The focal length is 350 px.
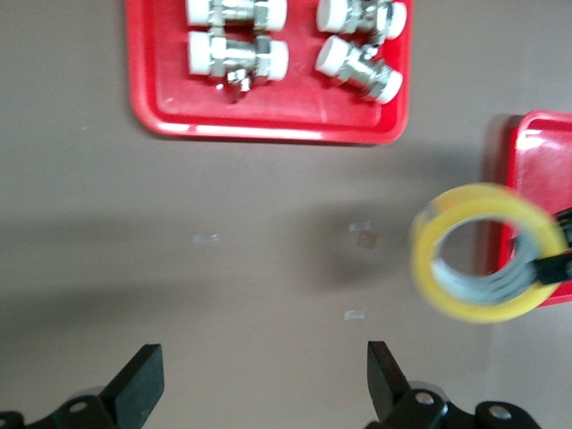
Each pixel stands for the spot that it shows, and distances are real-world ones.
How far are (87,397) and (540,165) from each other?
724 mm

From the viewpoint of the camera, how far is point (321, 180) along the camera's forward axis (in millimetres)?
462

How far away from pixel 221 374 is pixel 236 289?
11.5 centimetres

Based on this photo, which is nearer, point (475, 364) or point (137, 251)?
point (137, 251)

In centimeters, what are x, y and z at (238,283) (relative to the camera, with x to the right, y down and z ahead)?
(-6.5, 8.3, 44.1)

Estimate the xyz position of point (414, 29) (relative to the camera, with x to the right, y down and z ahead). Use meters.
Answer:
(0.175, -0.263, 0.479)

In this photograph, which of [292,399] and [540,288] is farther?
[292,399]

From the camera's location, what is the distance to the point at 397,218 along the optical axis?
0.51 metres

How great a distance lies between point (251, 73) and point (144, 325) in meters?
0.32

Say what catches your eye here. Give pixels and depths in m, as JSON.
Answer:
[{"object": "plain red tray", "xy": [545, 152], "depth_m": 0.604}, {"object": "tape", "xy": [486, 254], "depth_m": 0.588}]

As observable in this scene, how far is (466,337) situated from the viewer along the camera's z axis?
1.968 ft

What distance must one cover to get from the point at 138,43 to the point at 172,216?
0.18m

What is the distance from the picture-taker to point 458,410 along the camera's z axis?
0.10m

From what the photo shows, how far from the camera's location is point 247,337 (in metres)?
0.46

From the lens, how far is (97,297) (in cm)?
38.6

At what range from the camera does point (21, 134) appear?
13.41 inches

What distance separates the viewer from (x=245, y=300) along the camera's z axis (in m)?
0.45

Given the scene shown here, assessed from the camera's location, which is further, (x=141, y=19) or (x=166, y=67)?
(x=166, y=67)
